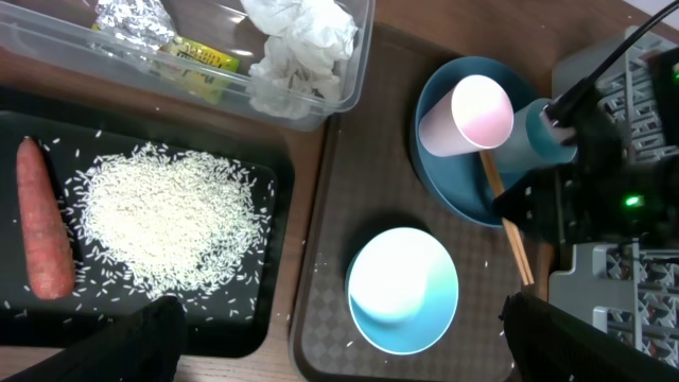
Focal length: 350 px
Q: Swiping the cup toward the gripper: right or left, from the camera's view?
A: left
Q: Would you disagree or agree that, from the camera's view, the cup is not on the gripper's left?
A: agree
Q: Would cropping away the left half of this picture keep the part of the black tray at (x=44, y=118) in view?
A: no
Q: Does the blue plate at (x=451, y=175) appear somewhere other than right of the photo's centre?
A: no
